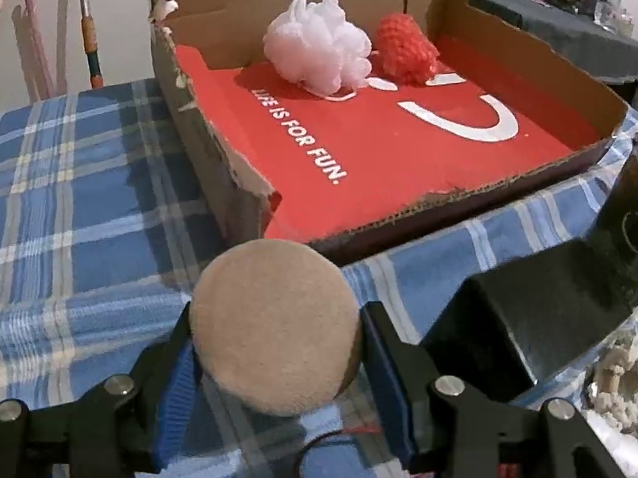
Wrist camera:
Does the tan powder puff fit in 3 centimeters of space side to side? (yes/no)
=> No
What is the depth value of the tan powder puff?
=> 10.1 centimeters
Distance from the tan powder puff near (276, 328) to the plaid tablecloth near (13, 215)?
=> 20.5 centimeters
